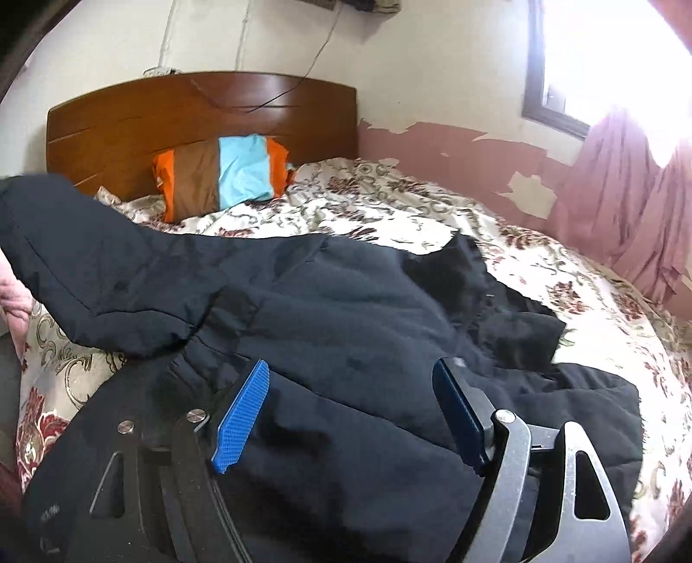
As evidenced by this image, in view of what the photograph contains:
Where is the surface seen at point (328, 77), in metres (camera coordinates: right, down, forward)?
(-0.112, -1.133, 1.058)

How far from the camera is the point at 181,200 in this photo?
672 millimetres

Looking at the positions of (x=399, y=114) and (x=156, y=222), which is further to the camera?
(x=399, y=114)

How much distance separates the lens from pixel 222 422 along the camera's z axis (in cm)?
6.9

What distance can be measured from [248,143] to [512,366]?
100.3 cm

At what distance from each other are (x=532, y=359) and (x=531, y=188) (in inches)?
34.40

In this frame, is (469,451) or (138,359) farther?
(138,359)

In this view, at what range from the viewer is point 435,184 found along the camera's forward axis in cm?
106.9

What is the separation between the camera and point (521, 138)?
755mm

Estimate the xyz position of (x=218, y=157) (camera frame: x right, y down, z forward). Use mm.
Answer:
(-440, -456, 733)

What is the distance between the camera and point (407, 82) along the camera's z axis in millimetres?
903

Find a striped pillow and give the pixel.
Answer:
(225, 173)

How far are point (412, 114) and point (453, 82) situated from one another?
0.843ft

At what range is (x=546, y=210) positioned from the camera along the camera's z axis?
2.622 feet

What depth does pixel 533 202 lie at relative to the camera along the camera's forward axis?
2.702 ft

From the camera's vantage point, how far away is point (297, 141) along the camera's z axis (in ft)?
3.58

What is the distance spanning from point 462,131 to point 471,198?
295 mm

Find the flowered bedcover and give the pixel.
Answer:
(432, 203)

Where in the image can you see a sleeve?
[100,277]

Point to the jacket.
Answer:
(346, 295)

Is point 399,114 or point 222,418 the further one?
point 399,114
